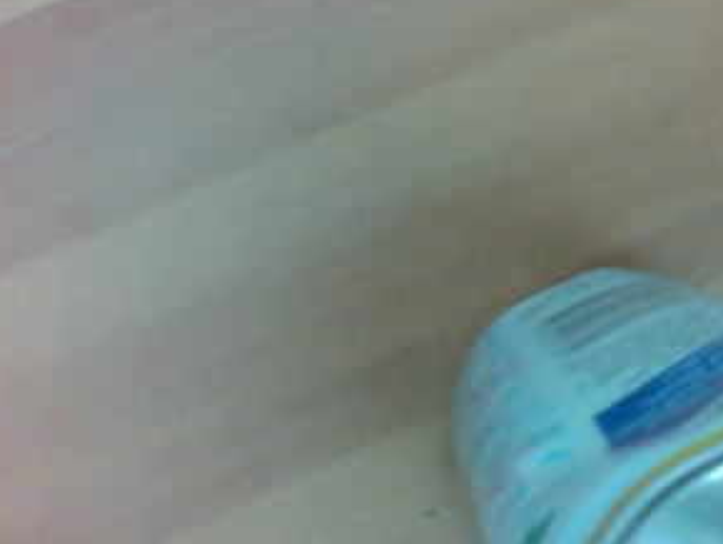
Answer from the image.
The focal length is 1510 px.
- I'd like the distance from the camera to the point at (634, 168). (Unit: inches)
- It's about 11.4 in away.
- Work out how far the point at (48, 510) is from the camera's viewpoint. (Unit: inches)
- Its depth is about 11.4 in.
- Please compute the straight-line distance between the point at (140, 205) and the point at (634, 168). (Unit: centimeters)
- Estimated: 9.4 cm.
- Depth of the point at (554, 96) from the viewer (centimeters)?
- Maybe 28.8 cm.
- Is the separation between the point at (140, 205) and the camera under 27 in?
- Yes.
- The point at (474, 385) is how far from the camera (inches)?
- 10.1 in from the camera.
